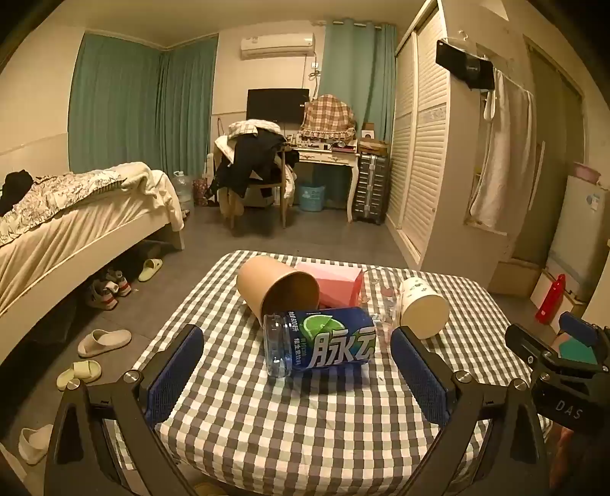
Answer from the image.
### How far into the scene is the spot at pixel [185, 219], counting from the camera?
approx. 2.21 meters

### The checked counter at [305, 427] or the spot at pixel [320, 157]: which one is farther away from the camera?
the spot at pixel [320, 157]

### Determine the distance from the spot at pixel [185, 219] to the checked counter at [305, 427].
approx. 2.41 meters

